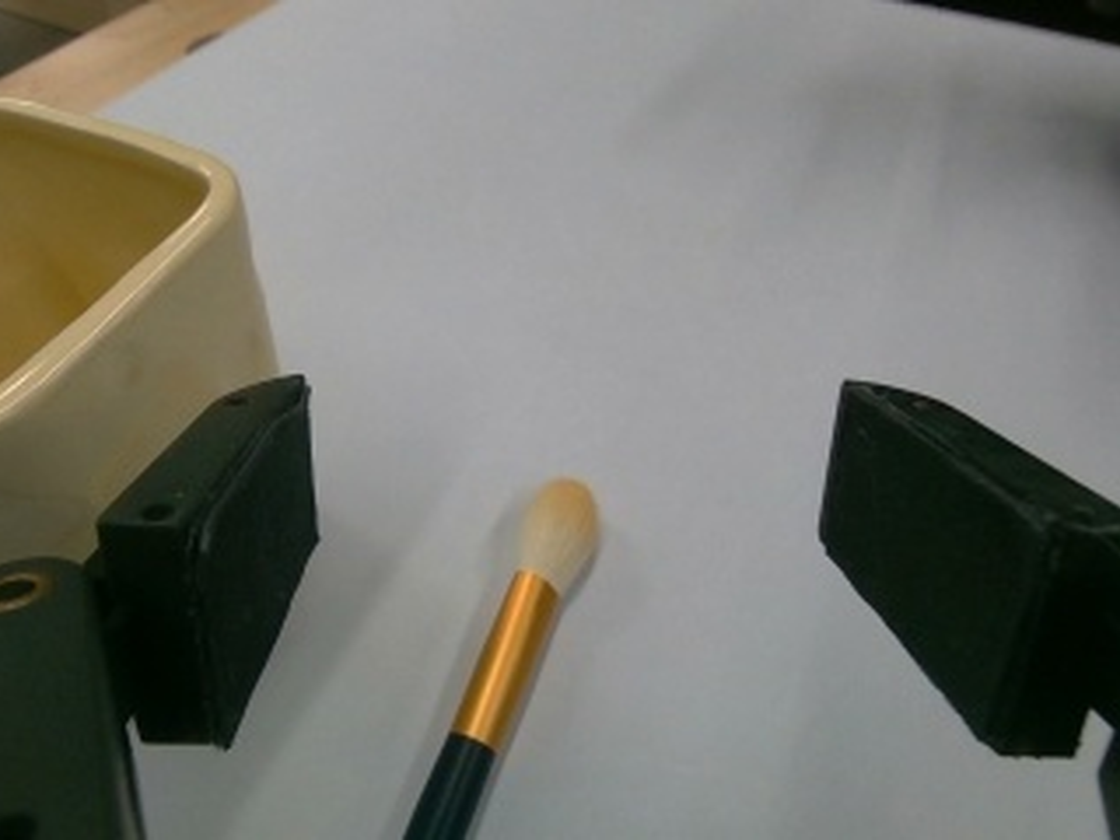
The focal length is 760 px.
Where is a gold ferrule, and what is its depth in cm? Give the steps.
Position in the image: (533, 603)
Edges: (476, 739), (541, 580)
Apparent size = √((541 - 476)² + (739 - 580)²) = 172 px
Real size ≈ 4.4 cm
Distance from the camera = focal length × real size / apparent size = 760 × 4.4 / 172 = 19.4 cm
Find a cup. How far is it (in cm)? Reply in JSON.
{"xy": [12, 309], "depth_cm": 19.2}
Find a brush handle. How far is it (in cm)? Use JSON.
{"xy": [463, 761], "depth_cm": 17.7}
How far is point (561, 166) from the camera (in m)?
0.358
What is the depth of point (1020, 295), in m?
0.316
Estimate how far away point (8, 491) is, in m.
0.112
